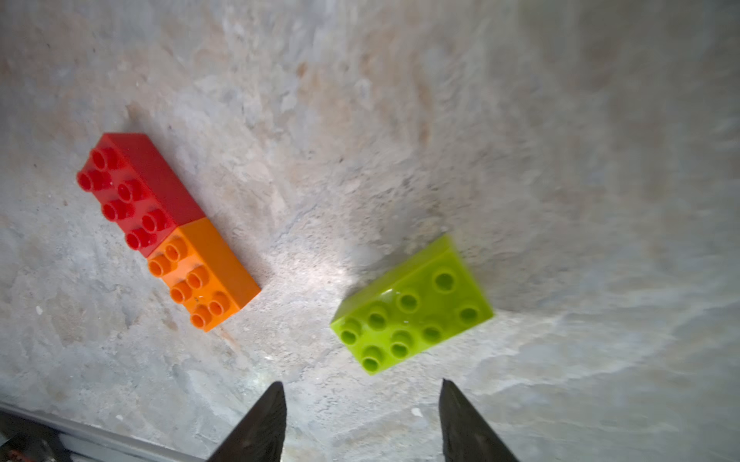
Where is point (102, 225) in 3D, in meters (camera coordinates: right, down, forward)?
(-0.160, -0.011, 0.162)

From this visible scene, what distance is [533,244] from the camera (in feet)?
0.347

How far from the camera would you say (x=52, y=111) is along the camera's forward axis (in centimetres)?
14.3

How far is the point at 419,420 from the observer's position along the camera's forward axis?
152 millimetres

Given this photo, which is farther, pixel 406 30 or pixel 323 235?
pixel 323 235

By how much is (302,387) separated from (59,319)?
0.693 ft

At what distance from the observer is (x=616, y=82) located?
0.084m

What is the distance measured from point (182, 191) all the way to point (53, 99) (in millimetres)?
87

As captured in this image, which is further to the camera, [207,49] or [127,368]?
[127,368]

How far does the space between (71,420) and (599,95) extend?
467 mm

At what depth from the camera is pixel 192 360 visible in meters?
0.184

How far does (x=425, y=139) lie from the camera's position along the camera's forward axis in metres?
0.103

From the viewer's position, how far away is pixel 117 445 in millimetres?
252

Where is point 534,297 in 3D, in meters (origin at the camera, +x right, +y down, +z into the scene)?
(0.077, 0.022, 0.113)

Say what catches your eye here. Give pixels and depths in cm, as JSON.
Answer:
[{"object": "lime brick", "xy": [412, 305], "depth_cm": 10.3}]

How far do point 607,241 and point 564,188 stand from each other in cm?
2.6

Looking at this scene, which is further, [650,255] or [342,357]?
[342,357]

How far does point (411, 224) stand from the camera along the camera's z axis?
115mm
